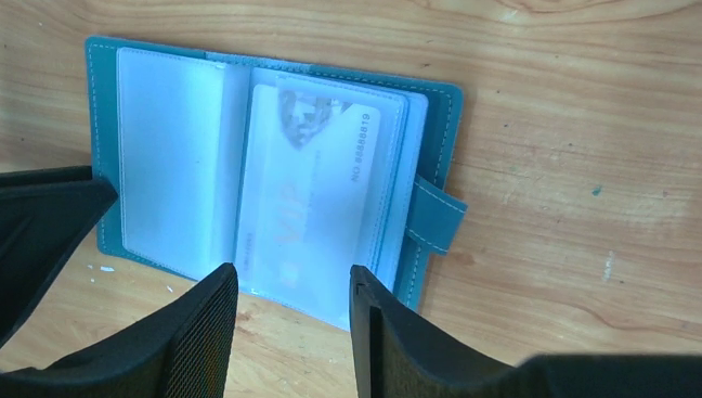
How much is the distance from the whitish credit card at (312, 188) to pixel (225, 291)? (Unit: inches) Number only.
2.7
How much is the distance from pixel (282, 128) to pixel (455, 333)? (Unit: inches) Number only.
4.3
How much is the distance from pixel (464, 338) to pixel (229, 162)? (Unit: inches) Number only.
4.8
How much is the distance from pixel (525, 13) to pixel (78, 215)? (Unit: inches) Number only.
7.7
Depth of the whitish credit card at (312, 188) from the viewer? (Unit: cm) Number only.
18.0
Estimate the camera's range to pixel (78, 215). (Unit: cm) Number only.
19.8
